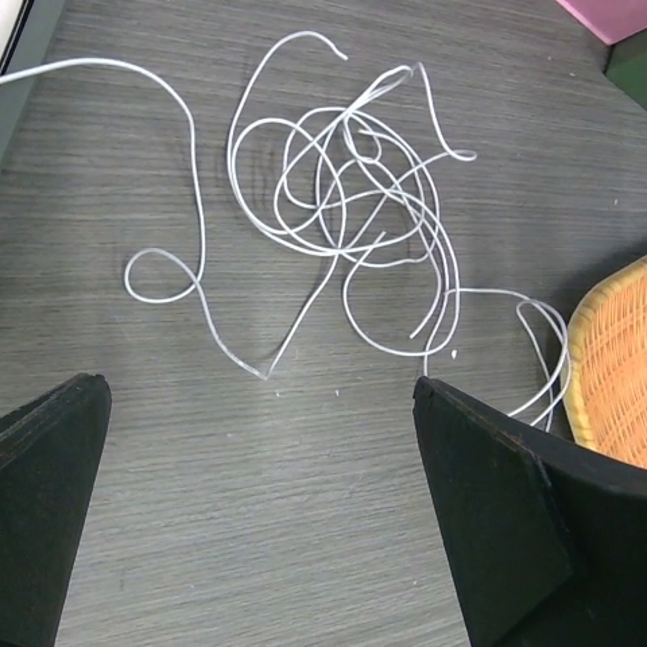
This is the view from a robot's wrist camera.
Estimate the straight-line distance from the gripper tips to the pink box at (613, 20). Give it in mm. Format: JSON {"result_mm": 361}
